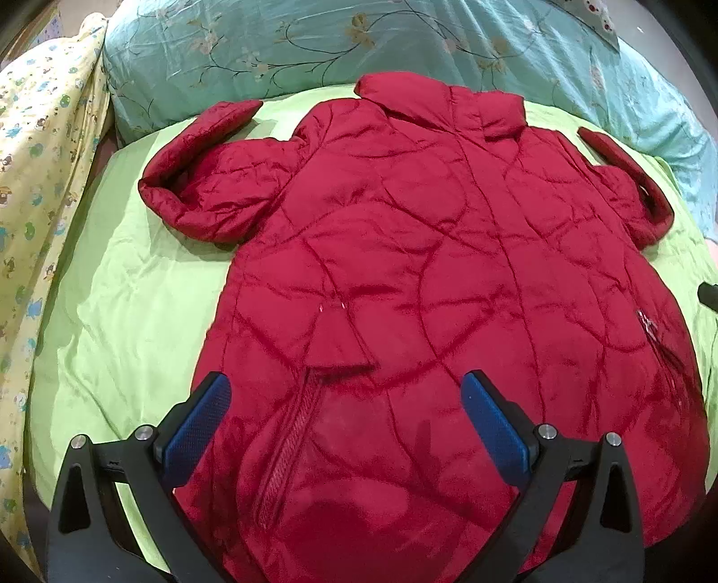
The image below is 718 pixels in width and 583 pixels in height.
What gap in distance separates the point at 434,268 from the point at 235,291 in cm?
15.4

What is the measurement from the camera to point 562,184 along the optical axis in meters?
0.25

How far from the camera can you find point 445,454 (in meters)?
0.14

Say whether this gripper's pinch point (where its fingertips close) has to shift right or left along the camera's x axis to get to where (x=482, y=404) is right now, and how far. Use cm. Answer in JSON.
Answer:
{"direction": "right", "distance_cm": 5.1}

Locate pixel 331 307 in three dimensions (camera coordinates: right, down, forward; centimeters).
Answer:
(-1.0, 0.9, 19.1)

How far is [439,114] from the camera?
0.30m

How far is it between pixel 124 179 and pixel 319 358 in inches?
19.73

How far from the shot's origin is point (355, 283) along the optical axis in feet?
0.66

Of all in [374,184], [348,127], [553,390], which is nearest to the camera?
[553,390]

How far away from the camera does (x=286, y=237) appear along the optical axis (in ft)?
0.76

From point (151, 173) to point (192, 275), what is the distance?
12.4 cm

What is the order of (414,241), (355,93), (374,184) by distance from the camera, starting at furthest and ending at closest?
(355,93) → (374,184) → (414,241)

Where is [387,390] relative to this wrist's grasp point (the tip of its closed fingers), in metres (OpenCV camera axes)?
(0.025, 0.024, 0.029)

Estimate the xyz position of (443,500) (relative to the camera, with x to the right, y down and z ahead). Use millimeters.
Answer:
(57, 123, 123)

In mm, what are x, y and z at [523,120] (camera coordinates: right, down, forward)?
(272, -266, 299)

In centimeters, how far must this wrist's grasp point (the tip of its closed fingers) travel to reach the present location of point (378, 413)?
4.7

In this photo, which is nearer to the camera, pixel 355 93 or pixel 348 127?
pixel 348 127

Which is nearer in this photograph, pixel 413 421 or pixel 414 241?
pixel 413 421

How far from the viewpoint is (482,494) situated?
12.1 cm

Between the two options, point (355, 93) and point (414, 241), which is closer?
point (414, 241)

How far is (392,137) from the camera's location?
0.924 ft

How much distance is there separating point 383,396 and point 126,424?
0.24 m

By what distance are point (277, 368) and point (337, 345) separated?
0.04m

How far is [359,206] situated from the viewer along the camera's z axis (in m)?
0.23

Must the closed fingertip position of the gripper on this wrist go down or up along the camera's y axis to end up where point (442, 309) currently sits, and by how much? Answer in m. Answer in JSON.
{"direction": "up", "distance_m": 0.024}

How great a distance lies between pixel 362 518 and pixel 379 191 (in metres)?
0.25

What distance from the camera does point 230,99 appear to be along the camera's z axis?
0.40 m
